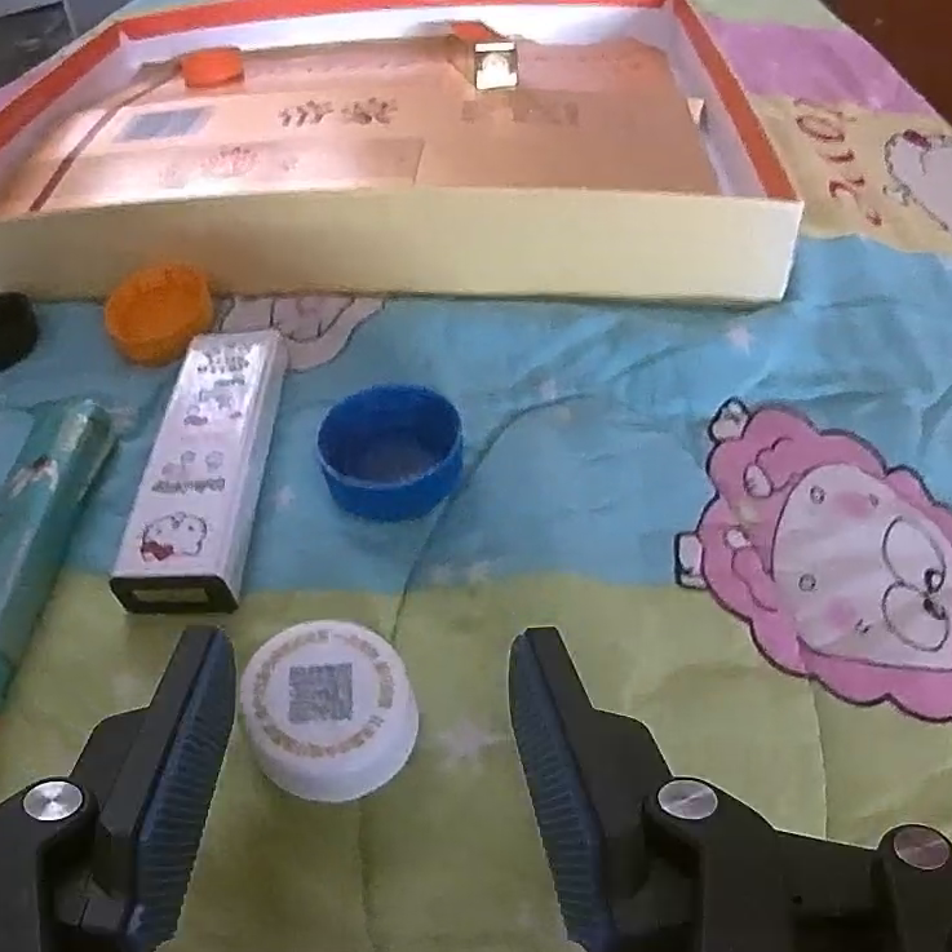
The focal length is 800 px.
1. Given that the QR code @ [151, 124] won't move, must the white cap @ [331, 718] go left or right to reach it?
left
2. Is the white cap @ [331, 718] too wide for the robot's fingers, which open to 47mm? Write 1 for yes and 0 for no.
0
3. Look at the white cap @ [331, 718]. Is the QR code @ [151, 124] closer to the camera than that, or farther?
farther
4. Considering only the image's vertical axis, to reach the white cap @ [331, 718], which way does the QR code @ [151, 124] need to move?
down
